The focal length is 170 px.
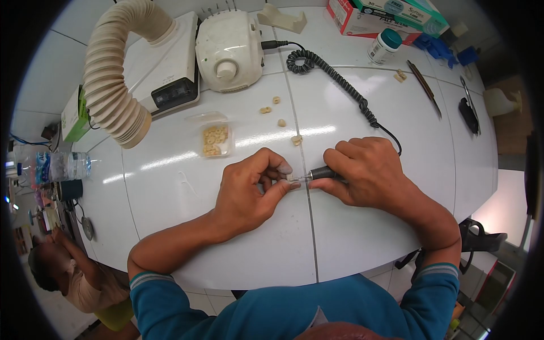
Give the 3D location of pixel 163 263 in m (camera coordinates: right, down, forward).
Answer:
(-0.199, 0.161, 0.242)

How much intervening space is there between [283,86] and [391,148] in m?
0.20

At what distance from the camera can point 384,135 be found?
0.26 metres

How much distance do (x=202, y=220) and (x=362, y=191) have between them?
23.7 centimetres

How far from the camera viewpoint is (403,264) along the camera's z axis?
0.97m

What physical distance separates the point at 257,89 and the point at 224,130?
0.296 ft

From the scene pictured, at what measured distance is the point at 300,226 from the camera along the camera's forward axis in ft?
0.92

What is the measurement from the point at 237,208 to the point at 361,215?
0.21 metres

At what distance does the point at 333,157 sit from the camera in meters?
0.23

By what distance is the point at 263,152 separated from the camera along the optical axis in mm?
220

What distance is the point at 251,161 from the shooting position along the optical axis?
212 millimetres

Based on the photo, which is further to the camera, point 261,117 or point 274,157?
point 261,117

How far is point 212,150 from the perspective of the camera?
0.28 metres

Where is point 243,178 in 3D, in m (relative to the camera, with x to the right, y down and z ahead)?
(-0.034, 0.003, 0.204)

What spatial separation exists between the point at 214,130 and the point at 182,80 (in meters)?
0.10

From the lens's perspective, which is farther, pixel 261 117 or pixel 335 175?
pixel 261 117

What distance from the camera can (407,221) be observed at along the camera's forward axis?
0.688ft

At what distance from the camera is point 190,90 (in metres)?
0.23

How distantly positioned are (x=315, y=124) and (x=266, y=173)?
0.368 ft

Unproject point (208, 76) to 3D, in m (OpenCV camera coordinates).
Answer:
(-0.099, -0.155, 0.224)
